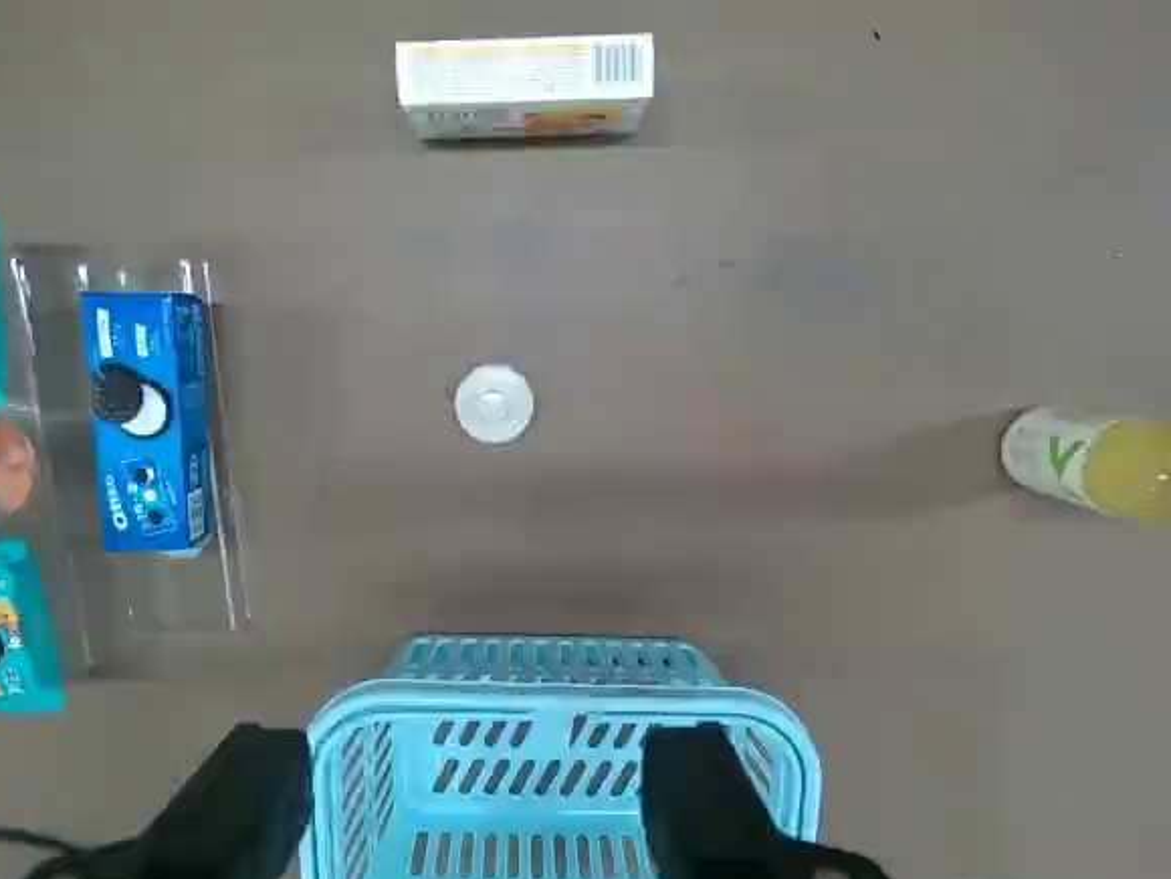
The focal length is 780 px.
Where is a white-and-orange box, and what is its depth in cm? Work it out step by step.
Pixel: (505, 85)
Endpoints: (399, 91), (653, 83)
Size in pixels = sqrt((653 - 399)**2 + (91 - 83)**2) = 254 px
Actual size ~ 15.6 cm
Distance = focal length * actual size / size in pixels = 780 * 15.6 / 254 = 47.9 cm
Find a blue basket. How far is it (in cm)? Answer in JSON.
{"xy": [473, 837], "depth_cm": 65.4}
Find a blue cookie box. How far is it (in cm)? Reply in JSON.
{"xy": [154, 479], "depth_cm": 53.2}
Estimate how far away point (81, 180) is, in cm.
57.4
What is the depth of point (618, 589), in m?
0.637
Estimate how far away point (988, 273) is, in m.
0.587
